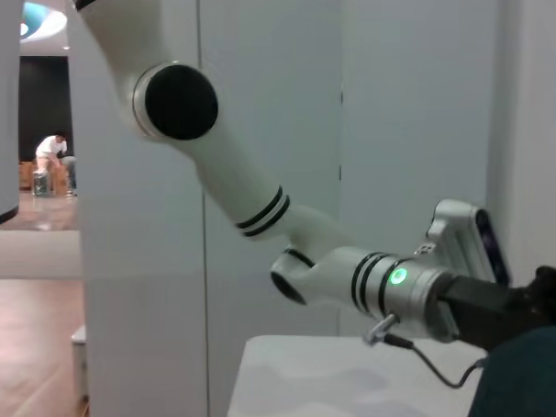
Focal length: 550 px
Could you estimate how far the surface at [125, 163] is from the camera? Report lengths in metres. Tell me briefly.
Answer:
That's 1.41 m.
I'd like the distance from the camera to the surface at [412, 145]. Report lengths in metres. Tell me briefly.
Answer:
I'd estimate 1.33 m.
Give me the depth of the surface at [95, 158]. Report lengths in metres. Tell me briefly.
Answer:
About 1.41 m from the camera.
